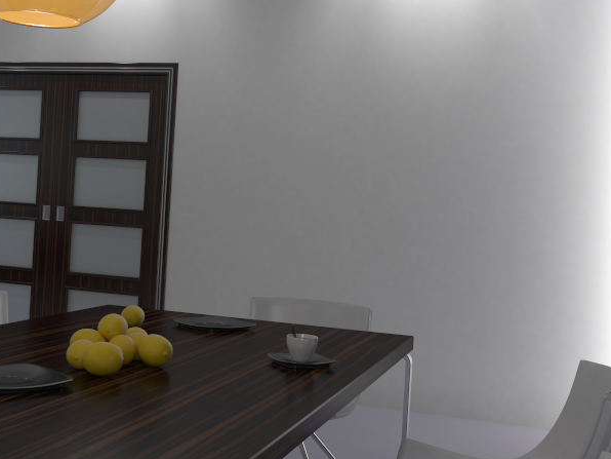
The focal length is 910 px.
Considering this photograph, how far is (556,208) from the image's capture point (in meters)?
5.23

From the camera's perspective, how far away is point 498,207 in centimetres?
532

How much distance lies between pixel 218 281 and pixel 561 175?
2.17 m

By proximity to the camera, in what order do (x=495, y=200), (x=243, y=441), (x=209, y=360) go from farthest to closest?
(x=495, y=200)
(x=209, y=360)
(x=243, y=441)

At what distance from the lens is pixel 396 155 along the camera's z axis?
5478mm

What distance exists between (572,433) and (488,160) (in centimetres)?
297

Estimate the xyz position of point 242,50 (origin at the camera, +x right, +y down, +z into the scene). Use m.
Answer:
(-0.40, -1.13, 5.74)

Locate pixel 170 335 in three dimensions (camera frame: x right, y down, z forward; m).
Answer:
(-0.40, 0.31, 2.68)

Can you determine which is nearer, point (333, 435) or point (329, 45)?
point (333, 435)

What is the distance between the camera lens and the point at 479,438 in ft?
16.2

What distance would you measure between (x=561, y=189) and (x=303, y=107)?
1.60 meters

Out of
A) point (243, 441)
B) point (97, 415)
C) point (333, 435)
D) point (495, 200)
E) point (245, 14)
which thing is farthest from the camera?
point (245, 14)

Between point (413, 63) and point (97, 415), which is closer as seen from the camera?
point (97, 415)

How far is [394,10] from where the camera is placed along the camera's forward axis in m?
5.47

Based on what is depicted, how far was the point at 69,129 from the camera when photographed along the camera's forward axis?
6107 millimetres

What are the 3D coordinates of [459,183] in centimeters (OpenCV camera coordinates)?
(90, -27, 538)

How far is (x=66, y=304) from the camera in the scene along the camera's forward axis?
20.1ft

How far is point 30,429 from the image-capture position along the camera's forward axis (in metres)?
1.54

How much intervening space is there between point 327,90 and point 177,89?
3.29 feet

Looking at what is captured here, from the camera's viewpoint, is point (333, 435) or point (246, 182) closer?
point (333, 435)

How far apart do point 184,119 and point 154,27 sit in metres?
0.65

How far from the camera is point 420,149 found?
544cm

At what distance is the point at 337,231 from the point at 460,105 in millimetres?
1049
